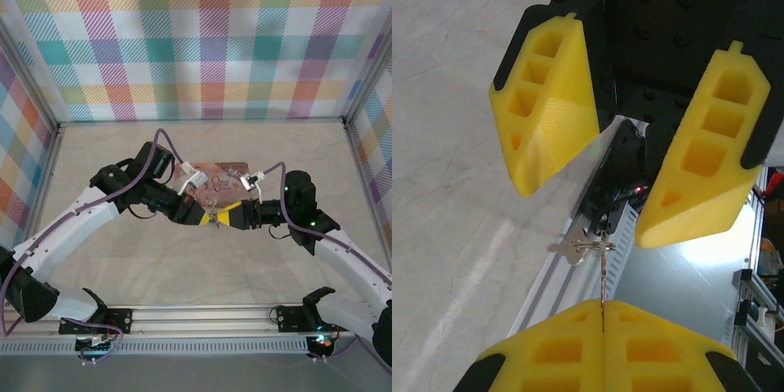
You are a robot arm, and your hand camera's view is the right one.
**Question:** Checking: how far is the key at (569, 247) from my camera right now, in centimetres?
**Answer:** 42.6

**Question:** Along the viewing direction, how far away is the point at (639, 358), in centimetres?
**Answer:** 6.9

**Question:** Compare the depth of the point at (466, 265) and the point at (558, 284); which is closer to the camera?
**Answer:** point at (466, 265)

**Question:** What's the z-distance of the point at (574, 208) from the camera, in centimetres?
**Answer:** 44.5

